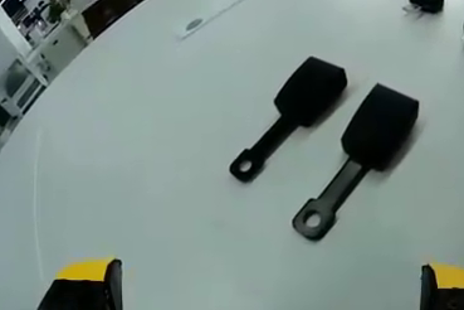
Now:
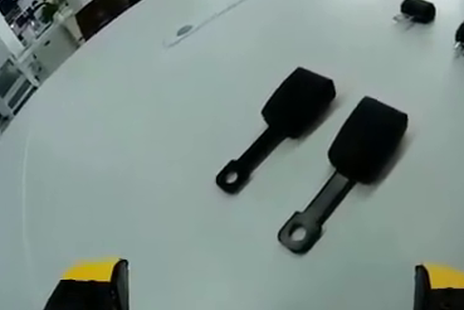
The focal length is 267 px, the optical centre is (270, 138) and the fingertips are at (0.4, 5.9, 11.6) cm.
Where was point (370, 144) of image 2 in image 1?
[382, 131]
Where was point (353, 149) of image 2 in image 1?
[366, 136]
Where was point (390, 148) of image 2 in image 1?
[402, 134]
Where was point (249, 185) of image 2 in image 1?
[263, 174]
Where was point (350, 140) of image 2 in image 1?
[362, 127]
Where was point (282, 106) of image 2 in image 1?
[294, 95]
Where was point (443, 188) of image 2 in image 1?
[454, 175]
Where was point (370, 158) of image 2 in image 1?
[382, 144]
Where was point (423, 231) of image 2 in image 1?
[433, 220]
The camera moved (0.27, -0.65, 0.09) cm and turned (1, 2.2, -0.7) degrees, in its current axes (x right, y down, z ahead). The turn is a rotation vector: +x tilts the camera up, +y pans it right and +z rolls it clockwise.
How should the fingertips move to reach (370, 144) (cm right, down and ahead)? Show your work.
Same point in image 1: (382, 131)
Lens distortion: small
With the camera's turn undone = (382, 131) rotated by (-1, -2.2, 0.7) degrees = (370, 137)
Shift in y = 137 − 144 = -7 px, too small to triangulate
Depth by eye ≈ 21.9 cm
Right of the camera ≈ 8.6 cm
Down from the camera ≈ 0.5 cm
From the fingertips = (right, down, depth) − fingertips = (8.6, 0.5, 21.9) − (0.4, 5.9, 11.6) = (8.2, -5.4, 10.3) cm
Between the fingers? no
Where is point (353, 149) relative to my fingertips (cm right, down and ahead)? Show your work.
Same point in image 1: (366, 136)
Lens distortion: small
With the camera's turn undone = (366, 136) rotated by (-1, -2.2, 0.7) degrees = (355, 142)
Shift in y = 142 − 149 = -7 px, too small to triangulate
Depth by eye ≈ 22.4 cm
Right of the camera ≈ 7.2 cm
Down from the camera ≈ 1.0 cm
From the fingertips = (right, down, depth) − fingertips = (7.2, 1.0, 22.4) − (0.4, 5.9, 11.6) = (6.8, -4.9, 10.8) cm
Between the fingers? no
